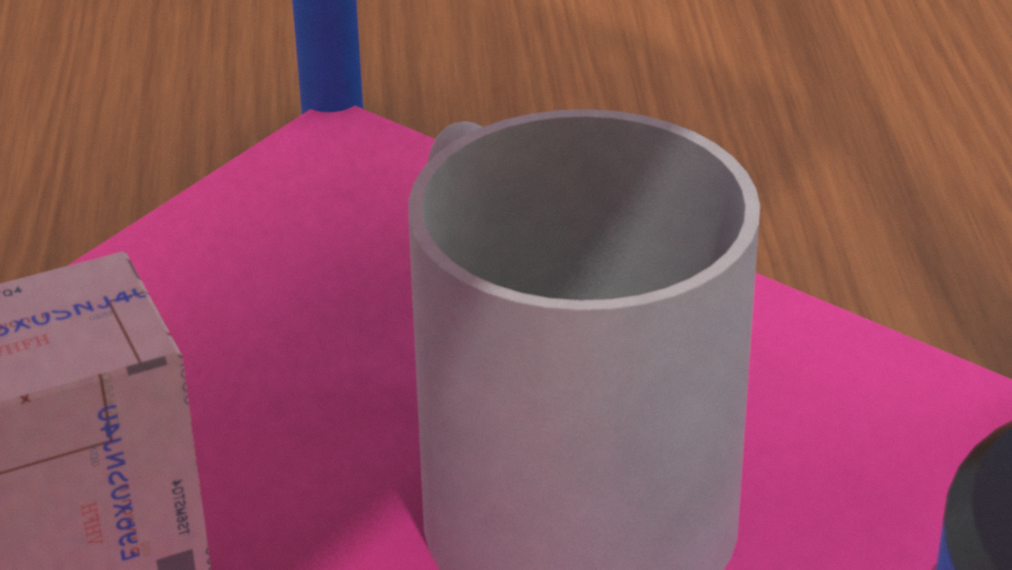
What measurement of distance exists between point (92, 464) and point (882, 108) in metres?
0.326

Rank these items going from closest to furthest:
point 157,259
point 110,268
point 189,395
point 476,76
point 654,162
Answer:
point 110,268 → point 654,162 → point 189,395 → point 157,259 → point 476,76

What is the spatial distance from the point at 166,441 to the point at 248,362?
13.1 cm

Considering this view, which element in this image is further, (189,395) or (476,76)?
(476,76)

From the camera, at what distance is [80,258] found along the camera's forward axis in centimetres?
58.8

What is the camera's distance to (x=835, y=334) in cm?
55.6

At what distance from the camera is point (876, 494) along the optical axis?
0.508 meters

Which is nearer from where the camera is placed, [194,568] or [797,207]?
[194,568]

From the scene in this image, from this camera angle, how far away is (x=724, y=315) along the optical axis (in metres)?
0.438

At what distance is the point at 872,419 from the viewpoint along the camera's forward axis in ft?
1.737

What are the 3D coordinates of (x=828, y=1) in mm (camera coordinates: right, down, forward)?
(107, -94, 715)

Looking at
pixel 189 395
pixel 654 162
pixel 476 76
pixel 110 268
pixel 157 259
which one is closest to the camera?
pixel 110 268

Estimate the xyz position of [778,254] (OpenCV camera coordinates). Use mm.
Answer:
(76, -8, 601)

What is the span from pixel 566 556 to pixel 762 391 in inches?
3.87

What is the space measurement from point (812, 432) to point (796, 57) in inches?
7.66

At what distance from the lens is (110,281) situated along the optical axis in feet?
1.406

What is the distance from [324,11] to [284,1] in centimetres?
9.9

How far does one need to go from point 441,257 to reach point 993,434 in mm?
119

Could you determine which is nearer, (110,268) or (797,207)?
(110,268)

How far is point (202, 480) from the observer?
1.689 ft

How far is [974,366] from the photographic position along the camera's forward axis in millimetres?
545

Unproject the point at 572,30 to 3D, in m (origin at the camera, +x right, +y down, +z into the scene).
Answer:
(0.022, -0.083, 0.703)

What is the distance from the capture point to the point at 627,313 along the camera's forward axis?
1.385 feet
